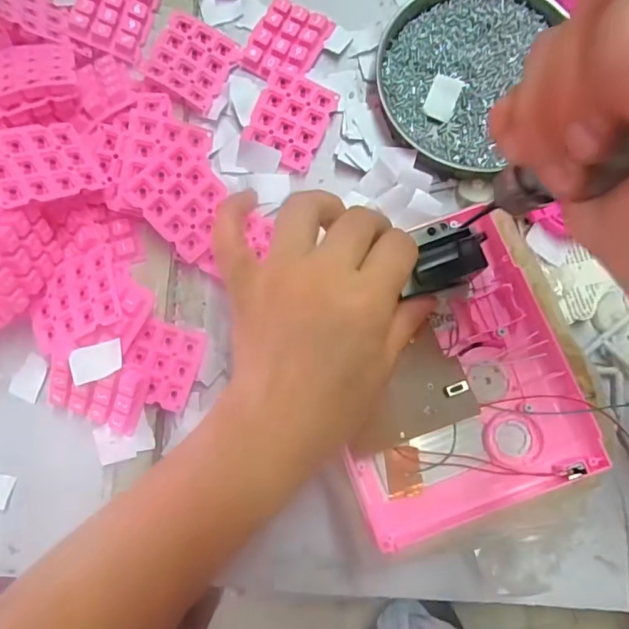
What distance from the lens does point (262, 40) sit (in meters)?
0.344

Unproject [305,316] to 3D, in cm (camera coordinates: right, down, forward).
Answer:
(-0.4, 0.1, 21.4)

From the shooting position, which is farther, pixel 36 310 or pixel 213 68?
pixel 213 68

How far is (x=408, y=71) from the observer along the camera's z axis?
340 mm

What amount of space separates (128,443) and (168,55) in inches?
10.18

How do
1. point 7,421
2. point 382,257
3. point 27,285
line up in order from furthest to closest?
point 7,421 > point 27,285 > point 382,257

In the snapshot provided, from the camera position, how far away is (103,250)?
29.9cm

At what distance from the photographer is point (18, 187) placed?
0.896 ft

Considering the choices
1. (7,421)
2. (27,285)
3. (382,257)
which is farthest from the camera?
(7,421)

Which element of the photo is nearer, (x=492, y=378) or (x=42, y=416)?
(x=492, y=378)

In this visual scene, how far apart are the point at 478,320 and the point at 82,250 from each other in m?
0.244

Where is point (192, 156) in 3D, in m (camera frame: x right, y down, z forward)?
(-0.076, -0.098, 0.307)

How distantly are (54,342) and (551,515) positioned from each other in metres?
0.300

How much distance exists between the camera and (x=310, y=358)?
0.700 feet

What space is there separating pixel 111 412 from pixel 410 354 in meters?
0.183

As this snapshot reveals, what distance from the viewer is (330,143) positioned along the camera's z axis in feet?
1.134

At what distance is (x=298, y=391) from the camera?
0.217m

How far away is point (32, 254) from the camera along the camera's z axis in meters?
0.283

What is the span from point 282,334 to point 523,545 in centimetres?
18.1

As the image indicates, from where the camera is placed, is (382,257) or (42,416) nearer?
(382,257)

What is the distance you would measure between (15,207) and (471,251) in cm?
24.7

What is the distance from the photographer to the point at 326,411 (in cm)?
22.0

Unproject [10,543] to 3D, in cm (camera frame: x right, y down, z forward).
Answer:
(-18.7, 14.1, 30.3)
